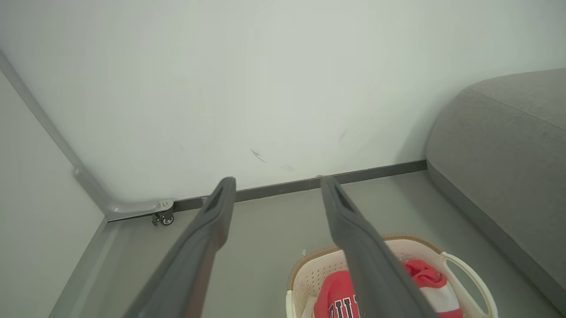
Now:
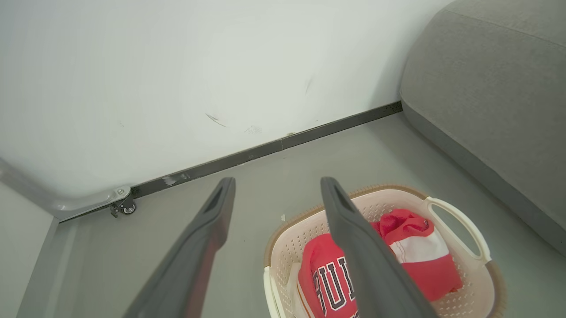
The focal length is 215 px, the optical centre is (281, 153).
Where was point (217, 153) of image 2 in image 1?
[252, 183]
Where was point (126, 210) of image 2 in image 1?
[165, 221]
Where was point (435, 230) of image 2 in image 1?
[447, 284]
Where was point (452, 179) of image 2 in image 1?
[472, 242]
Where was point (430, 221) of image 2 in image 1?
[444, 275]
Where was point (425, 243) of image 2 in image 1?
[437, 294]
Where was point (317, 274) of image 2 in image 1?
[333, 307]
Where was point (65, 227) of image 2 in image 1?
[110, 227]
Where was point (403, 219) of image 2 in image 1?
[418, 269]
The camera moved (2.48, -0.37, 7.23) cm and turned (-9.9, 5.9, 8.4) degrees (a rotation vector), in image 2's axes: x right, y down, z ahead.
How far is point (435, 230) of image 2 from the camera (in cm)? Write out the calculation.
In image 1: (447, 284)
Lens distortion: too large to triangulate
Depth ≈ 31.0 cm
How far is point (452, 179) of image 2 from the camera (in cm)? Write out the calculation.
In image 1: (472, 242)
Lens distortion: too large to triangulate
Depth ≈ 50.9 cm
